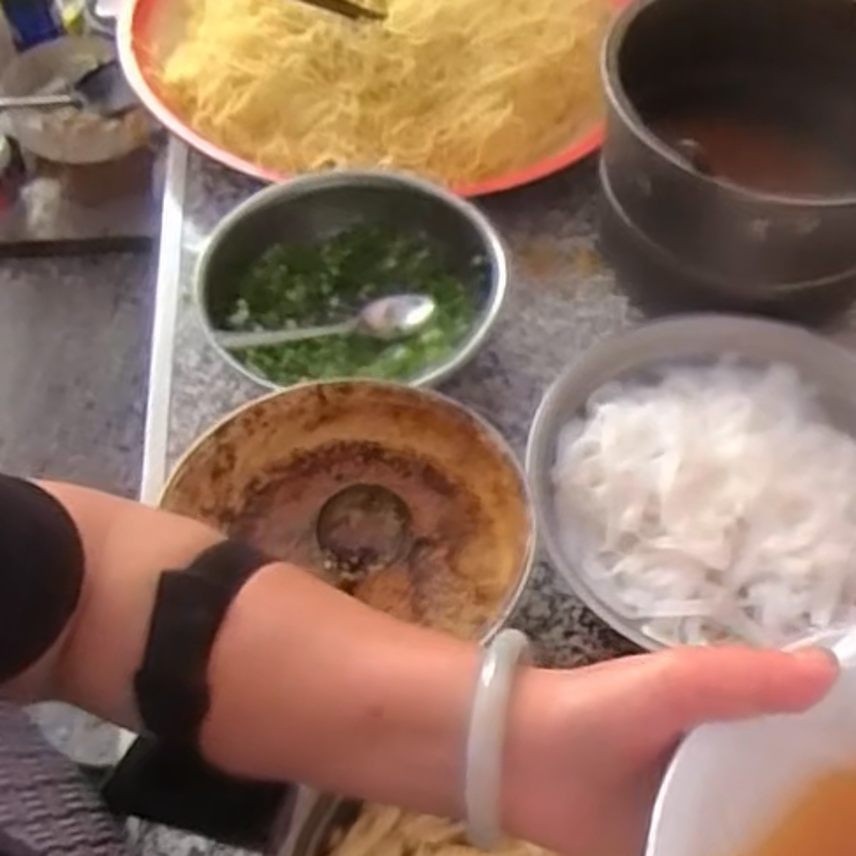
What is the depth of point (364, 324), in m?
0.680
